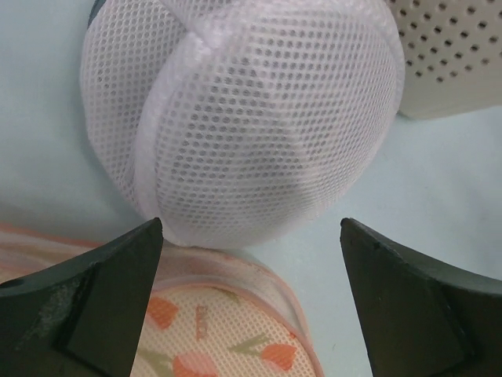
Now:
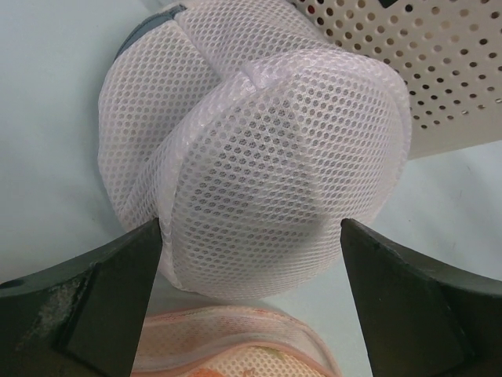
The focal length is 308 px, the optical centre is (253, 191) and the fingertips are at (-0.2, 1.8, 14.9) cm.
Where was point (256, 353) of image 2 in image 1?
[211, 293]
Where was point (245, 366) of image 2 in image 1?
[199, 302]
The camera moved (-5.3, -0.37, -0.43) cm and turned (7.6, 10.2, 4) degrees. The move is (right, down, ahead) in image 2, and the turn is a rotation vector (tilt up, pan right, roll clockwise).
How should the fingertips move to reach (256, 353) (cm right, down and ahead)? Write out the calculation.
In image 1: (211, 293)
Lens distortion: small
Without the rotation = (211, 293) rotated by (-7.6, -10.2, -4) degrees = (159, 351)
Disparity in x = 159 - 256 = -97 px
Pixels from centre = 159 - 253 = -94 px
Depth = (focal length * move right - pixels from centre * move ahead) / disparity = (308 * (-5.3) - (-94) * (-0.43)) / (-97) = (-1632.4 - 40.42) / (-97) = -1672.82 / (-97) = 17.2 cm
Right of the camera ~ 0.1 cm
Down from the camera ~ 9.2 cm
From the fingertips = (right, down, depth) - fingertips = (0.1, 9.2, 17.2) - (-0.2, 1.8, 14.9) = (0.3, 7.4, 2.3) cm
Between the fingers? no
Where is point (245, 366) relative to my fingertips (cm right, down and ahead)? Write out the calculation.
In image 1: (199, 302)
Lens distortion: small
Without the rotation = (199, 302) rotated by (-7.6, -10.2, -4) degrees = (145, 364)
Disparity in x = 145 - 245 = -100 px
Pixels from centre = 145 - 253 = -108 px
Depth = (focal length * move right - pixels from centre * move ahead) / disparity = (308 * (-5.3) - (-108) * (-0.43)) / (-100) = (-1632.4 - 46.44) / (-100) = -1678.84 / (-100) = 16.8 cm
Right of the camera ~ -0.4 cm
Down from the camera ~ 9.7 cm
From the fingertips = (right, down, depth) - fingertips = (-0.4, 9.7, 16.8) - (-0.2, 1.8, 14.9) = (-0.2, 7.9, 1.9) cm
Between the fingers? no
